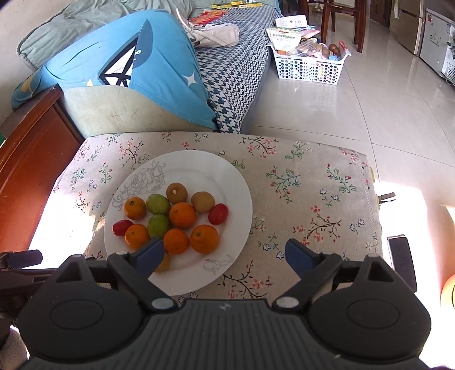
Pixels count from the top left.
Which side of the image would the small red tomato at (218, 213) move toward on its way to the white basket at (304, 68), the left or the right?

right

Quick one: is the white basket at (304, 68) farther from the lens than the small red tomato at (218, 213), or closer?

farther

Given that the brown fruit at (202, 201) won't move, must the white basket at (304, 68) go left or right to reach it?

left

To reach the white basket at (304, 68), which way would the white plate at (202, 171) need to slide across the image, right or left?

right

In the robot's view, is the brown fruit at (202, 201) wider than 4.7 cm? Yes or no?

no

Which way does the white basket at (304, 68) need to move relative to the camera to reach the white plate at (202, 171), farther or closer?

closer

